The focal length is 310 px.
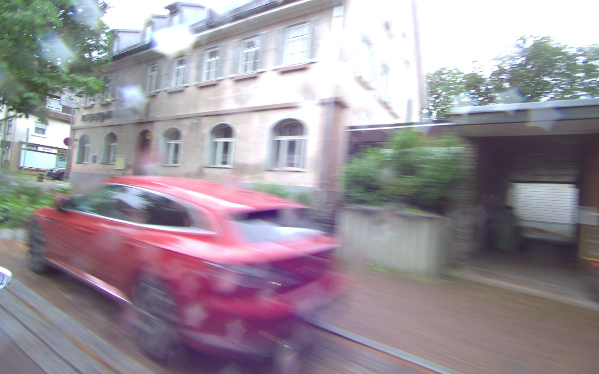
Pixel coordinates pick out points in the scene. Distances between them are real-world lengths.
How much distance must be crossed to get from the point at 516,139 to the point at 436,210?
99.5 inches

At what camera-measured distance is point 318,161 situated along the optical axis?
975 centimetres

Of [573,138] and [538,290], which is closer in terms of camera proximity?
[538,290]

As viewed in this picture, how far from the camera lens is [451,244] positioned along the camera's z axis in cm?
717

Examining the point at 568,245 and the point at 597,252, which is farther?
the point at 568,245

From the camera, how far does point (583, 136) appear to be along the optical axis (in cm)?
657

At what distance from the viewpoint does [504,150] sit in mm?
8389

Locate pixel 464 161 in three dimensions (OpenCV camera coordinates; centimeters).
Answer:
(378, -75, 714)

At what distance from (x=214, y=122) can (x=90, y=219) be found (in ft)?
32.0

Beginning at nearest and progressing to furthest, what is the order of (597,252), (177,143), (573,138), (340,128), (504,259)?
1. (597,252)
2. (573,138)
3. (504,259)
4. (340,128)
5. (177,143)

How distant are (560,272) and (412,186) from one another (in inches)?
165

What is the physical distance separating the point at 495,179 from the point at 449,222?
16.1 ft

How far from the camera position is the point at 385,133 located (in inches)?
372

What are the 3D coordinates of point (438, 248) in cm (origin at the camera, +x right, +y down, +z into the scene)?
(283, 104, 632)

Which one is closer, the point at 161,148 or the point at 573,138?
the point at 573,138

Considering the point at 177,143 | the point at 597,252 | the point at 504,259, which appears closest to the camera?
the point at 597,252

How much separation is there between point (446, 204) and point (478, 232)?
2.40 metres

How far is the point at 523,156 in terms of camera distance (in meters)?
8.96

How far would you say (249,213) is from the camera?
2.72 meters

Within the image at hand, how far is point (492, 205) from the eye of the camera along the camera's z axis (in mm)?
10118

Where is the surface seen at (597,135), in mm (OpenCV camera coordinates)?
(5907, -1141, 6123)

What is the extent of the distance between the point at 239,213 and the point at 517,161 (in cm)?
1040

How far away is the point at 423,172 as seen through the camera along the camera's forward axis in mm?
6891
